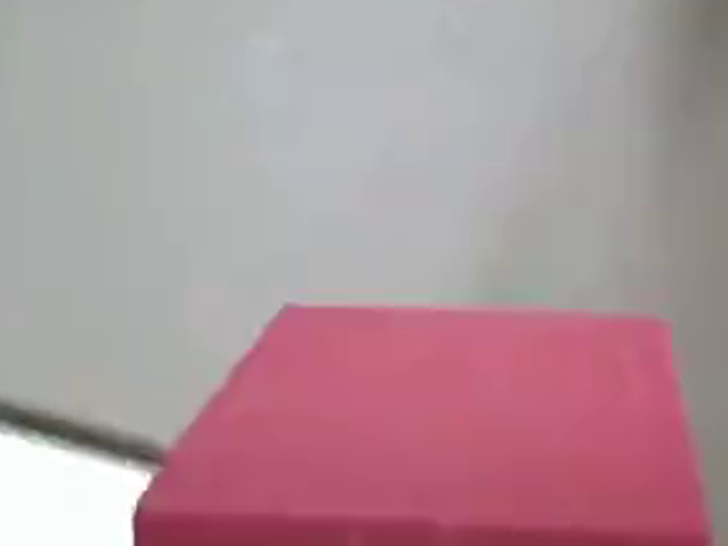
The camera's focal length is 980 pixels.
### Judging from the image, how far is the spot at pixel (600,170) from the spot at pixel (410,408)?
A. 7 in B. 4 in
A

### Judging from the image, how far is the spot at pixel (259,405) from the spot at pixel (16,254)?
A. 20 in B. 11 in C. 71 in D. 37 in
B

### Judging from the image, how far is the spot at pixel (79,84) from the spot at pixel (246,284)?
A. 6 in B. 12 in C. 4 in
C

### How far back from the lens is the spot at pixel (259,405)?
6 in

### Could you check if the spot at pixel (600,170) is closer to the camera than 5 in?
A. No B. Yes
A

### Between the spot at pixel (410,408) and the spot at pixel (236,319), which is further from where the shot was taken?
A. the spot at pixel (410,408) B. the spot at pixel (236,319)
B

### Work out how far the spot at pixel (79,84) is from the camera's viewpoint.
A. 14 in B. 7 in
A

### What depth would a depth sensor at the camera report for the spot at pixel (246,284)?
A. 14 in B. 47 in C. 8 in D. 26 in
A

